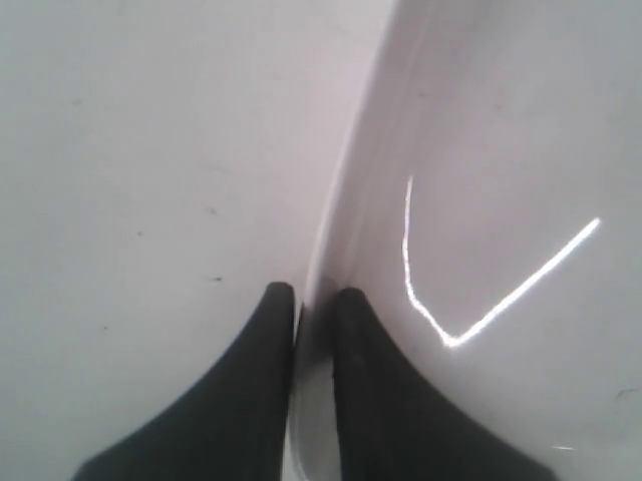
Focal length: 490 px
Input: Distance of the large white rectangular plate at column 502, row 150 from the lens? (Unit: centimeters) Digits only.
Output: 13.0
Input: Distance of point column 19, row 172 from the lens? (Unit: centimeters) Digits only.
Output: 12.6
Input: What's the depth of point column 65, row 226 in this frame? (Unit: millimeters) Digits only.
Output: 132
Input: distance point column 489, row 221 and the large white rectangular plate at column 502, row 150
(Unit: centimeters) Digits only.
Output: 1.9
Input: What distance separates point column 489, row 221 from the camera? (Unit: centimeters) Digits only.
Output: 13.5
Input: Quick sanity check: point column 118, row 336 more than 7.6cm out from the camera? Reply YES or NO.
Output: YES
